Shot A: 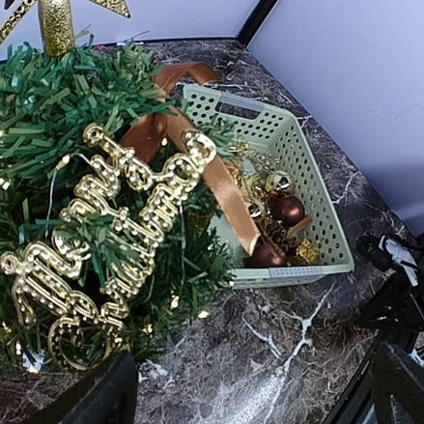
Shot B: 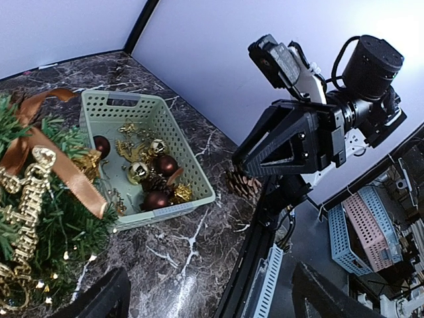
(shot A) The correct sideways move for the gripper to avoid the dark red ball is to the left.
